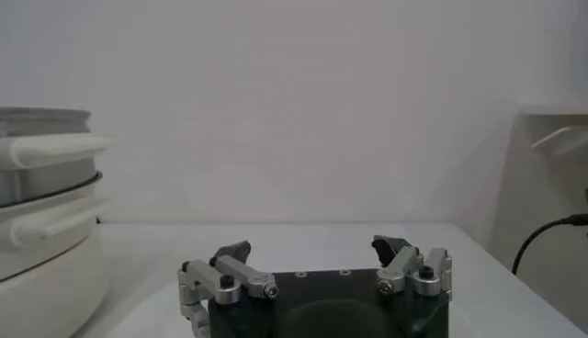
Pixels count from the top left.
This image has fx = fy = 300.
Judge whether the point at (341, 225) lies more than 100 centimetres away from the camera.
Nope.
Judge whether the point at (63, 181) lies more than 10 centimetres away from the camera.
Yep.
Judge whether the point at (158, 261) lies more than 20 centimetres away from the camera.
Yep.
